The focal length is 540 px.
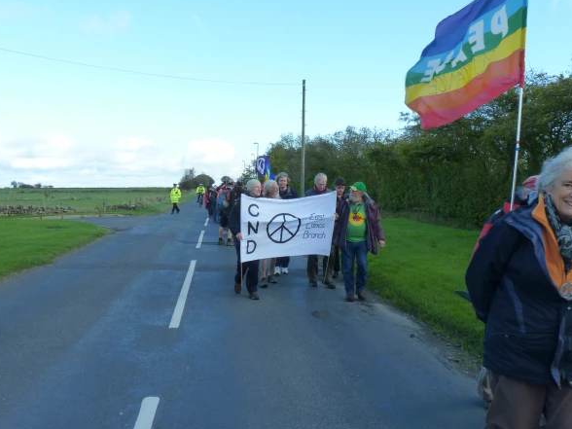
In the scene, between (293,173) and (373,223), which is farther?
(293,173)

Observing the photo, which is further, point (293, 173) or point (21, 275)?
point (293, 173)

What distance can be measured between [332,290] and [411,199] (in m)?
17.5

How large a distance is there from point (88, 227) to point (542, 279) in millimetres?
21180

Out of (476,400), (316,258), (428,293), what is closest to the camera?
(476,400)

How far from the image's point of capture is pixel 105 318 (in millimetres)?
7494

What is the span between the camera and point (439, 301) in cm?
809

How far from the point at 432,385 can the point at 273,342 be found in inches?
78.8

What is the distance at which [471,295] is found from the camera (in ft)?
10.2

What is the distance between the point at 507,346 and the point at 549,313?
28 cm

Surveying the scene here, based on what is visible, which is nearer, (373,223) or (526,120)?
(373,223)

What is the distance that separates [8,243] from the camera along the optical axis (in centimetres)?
1560

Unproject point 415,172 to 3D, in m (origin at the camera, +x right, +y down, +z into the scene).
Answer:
(6.35, -2.04, 26.14)

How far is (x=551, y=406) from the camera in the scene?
2.82 m

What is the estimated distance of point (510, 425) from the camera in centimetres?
283

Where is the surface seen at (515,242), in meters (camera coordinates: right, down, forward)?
(1.22, 0.15, 2.83)

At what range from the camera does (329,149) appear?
48368mm

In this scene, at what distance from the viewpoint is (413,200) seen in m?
26.1

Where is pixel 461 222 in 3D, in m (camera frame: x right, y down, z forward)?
(6.93, 0.31, 21.04)

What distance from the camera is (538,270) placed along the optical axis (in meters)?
2.70

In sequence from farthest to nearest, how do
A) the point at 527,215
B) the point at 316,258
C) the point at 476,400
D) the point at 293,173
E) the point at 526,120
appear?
the point at 293,173, the point at 526,120, the point at 316,258, the point at 476,400, the point at 527,215

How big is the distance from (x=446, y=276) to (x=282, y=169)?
136 feet

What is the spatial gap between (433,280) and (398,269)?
1.34m
